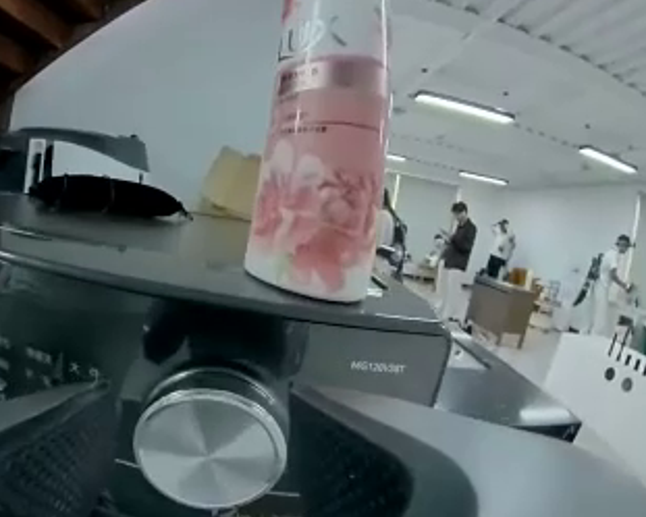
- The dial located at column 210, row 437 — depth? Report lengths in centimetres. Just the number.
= 11.2
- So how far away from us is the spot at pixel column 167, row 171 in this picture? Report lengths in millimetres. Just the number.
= 1379
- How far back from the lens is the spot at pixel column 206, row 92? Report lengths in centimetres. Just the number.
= 133.4
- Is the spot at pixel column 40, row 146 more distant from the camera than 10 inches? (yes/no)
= yes
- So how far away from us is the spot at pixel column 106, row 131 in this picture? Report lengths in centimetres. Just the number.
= 125.2
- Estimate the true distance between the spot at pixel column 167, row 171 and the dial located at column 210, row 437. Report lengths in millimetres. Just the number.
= 1540
